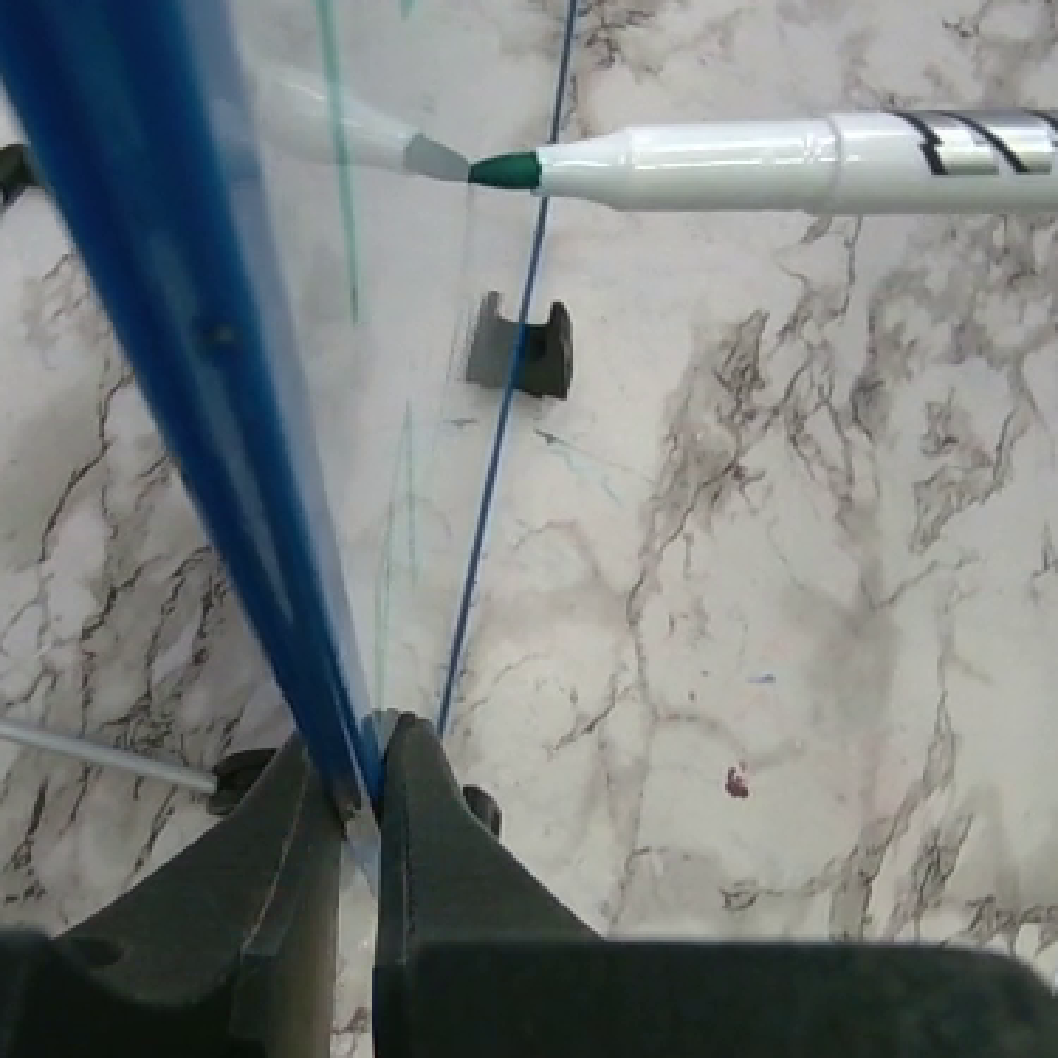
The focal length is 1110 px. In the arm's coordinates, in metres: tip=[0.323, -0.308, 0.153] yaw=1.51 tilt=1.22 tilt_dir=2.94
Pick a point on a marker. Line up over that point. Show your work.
Marker: at (929, 162)
Going straight down, the gripper lands at: (187, 846)
Offset right in the picture: about 0.031 m
Offset up in the picture: about 0.046 m
Picture right, in the arm's axes = (cos(yaw), sin(yaw)) = (cos(1.51), sin(1.51)) = (0.061, 0.998)
Picture up, in the arm's axes = (-sin(yaw), cos(yaw)) = (-0.998, 0.061)
Move = offset right * picture right + offset up * picture up = 0.031 * (0.061, 0.998) + 0.046 * (-0.998, 0.061) = (-0.044, 0.034) m
Goal = tip + move = (0.323, -0.308) + (-0.044, 0.034) = (0.279, -0.274) m
Length of the move = sqrt((-0.044)^2 + 0.034^2) = 0.056 m
Already lined up (within 0.02 m)? 0.056 >= 0.02, so no
